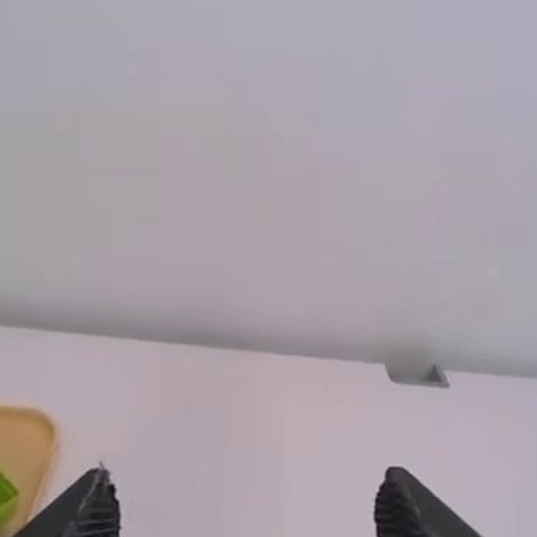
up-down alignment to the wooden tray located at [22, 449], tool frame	Down 233 mm.
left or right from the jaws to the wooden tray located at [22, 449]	Left.
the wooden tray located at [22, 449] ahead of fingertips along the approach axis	276 mm.
